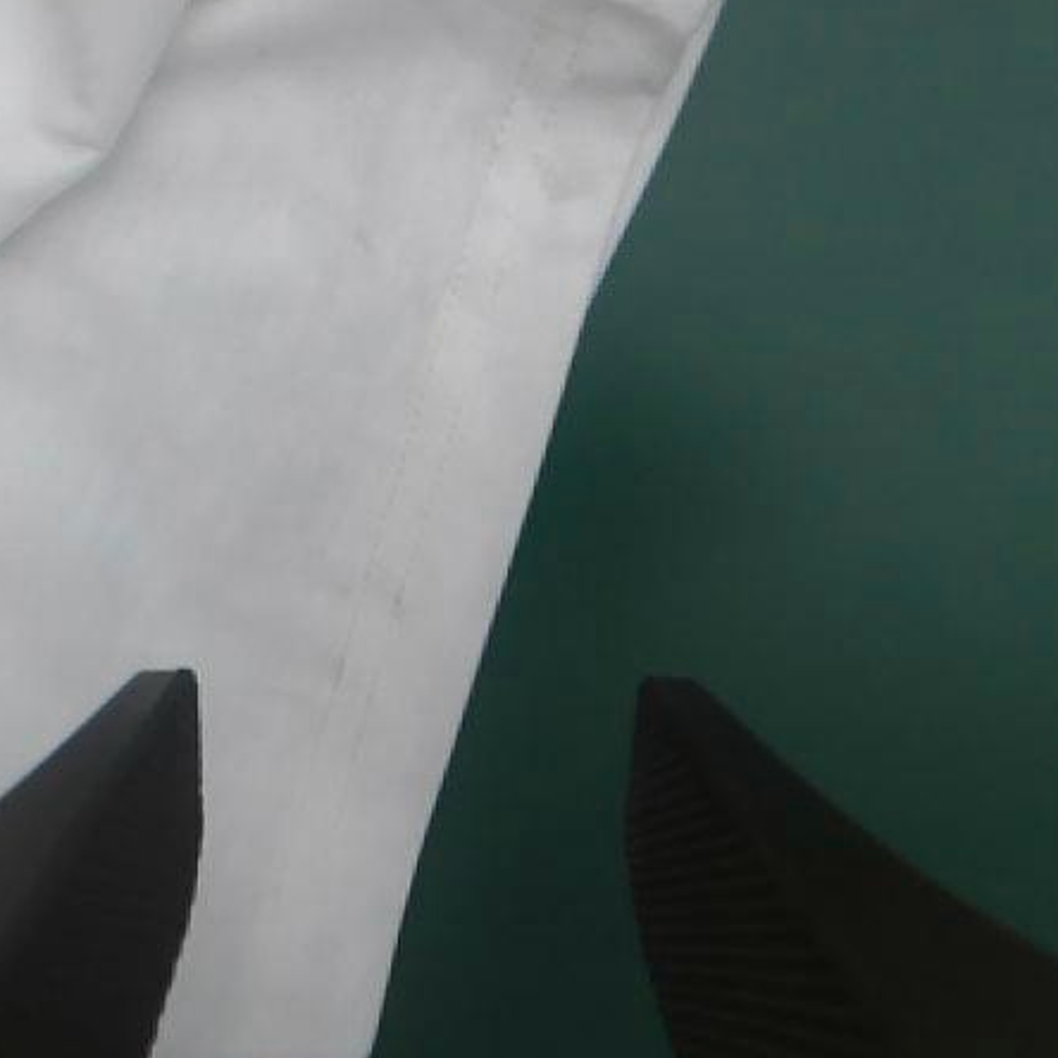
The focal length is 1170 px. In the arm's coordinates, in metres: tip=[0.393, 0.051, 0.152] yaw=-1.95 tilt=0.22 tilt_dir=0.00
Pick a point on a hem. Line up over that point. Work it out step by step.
Hem: pixel (456, 408)
Where the gripper would land: (445, 581)
Offset right in the image ≈ 0.001 m
Offset up in the image ≈ 0.028 m
Image right, in the arm's axes = (cos(yaw), sin(yaw)) = (cos(-1.95), sin(-1.95)) = (-0.370, -0.929)
Image up, in the arm's axes = (-sin(yaw), cos(yaw)) = (0.929, -0.370)
Move = offset right × image right + offset up × image up = 0.001 × (-0.370, -0.929) + 0.028 × (0.929, -0.370) = (0.026, -0.011) m
Goal = tip + move = (0.393, 0.051) + (0.026, -0.011) = (0.419, 0.040) m
Length of the move = √(0.026² + (-0.011)²) = 0.028 m
Lined up already (within 0.02 m)? 0.028 ≥ 0.02, so no
